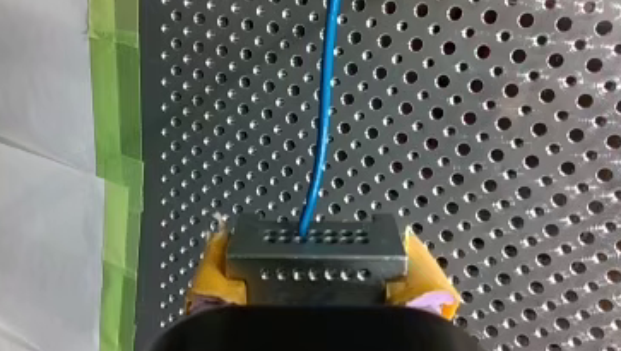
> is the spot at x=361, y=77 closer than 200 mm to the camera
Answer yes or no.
no
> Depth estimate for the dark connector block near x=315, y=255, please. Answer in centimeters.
11.3 cm
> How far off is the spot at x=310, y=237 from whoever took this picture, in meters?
0.120 m
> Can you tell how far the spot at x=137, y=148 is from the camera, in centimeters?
43.1 cm
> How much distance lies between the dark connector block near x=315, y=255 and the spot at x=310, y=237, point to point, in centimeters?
0.8 cm
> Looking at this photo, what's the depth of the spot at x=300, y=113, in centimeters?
36.5 cm
